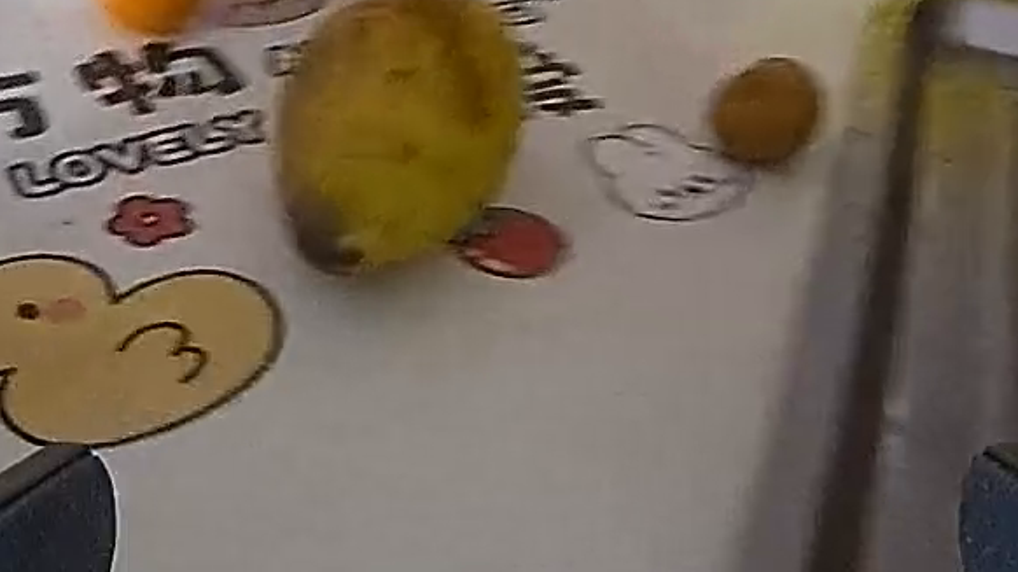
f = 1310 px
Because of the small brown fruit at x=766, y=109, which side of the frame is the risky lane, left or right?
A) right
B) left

A) right

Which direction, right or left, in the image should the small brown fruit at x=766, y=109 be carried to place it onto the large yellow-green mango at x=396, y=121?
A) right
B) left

B) left

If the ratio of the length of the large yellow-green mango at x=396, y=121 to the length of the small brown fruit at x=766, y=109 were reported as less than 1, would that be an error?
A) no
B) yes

B) yes

